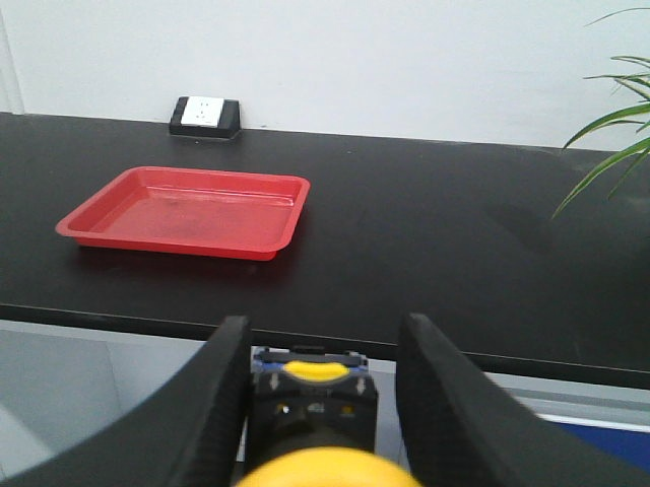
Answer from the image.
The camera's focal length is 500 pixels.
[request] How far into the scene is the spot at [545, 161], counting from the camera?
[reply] 109.5 centimeters
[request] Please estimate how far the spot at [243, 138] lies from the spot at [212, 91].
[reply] 14.9 centimeters
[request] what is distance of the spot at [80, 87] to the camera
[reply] 126.4 centimeters
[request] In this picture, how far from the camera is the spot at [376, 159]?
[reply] 107.8 centimeters
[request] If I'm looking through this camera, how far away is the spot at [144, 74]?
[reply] 122.5 centimeters
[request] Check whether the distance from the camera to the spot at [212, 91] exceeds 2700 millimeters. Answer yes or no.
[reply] no
